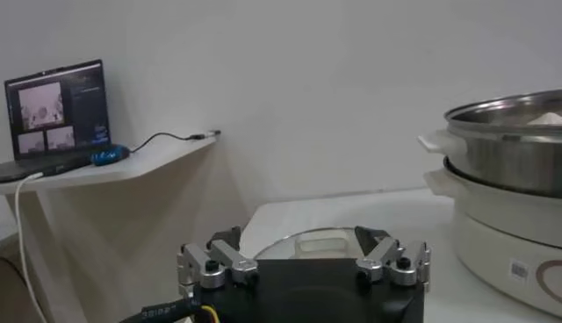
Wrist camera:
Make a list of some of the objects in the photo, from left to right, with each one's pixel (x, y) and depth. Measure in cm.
- black laptop: [58, 117]; 82.6 cm
- blue computer mouse: [114, 154]; 58.1 cm
- metal steamer pot: [493, 143]; 31.6 cm
- white electric cooker: [511, 240]; 32.5 cm

